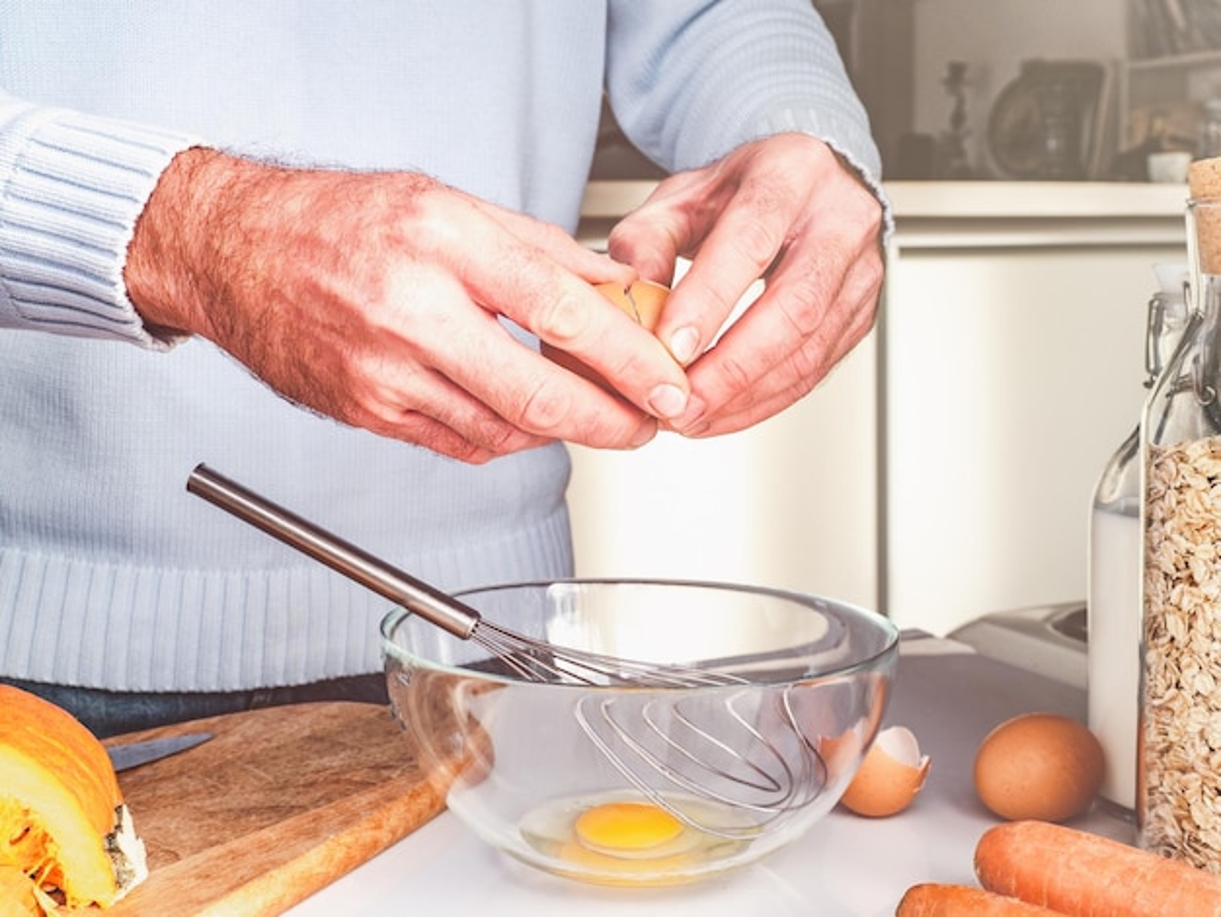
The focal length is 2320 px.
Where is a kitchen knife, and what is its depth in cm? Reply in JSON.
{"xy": [153, 750], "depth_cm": 103.1}
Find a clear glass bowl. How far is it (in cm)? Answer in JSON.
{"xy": [640, 736], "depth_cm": 84.9}
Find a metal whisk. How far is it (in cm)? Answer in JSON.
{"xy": [615, 722], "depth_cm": 83.9}
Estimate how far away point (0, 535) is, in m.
1.197
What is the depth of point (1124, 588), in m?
0.935
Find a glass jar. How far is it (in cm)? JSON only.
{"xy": [1126, 564], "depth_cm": 93.5}
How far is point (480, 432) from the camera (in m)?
0.927
